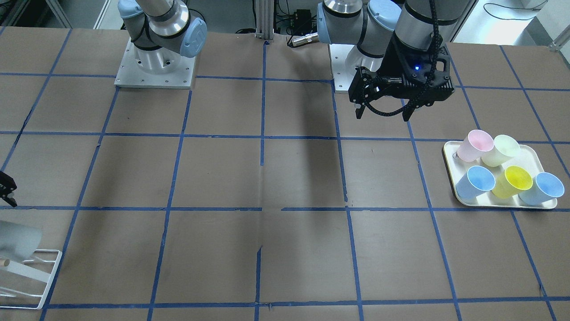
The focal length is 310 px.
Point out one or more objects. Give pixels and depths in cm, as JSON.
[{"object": "pink plastic cup", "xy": [477, 142], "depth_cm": 94.2}]
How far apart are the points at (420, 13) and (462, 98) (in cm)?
81.8
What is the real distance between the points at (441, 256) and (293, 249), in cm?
38.5
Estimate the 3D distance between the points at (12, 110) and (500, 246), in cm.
148.9
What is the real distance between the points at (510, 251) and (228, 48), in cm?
110.1
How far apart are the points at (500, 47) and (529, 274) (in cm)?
88.1
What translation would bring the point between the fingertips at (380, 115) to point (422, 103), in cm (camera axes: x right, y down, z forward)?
6.4, -1.6, -3.6
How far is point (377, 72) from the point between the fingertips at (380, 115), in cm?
10.7
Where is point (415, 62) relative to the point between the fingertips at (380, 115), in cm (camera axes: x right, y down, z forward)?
0.4, -5.5, -15.0
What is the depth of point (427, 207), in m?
0.87
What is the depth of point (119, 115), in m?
0.99
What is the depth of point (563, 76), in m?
1.16
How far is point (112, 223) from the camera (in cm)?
81.4
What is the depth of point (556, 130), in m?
1.04
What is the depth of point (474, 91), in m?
1.10
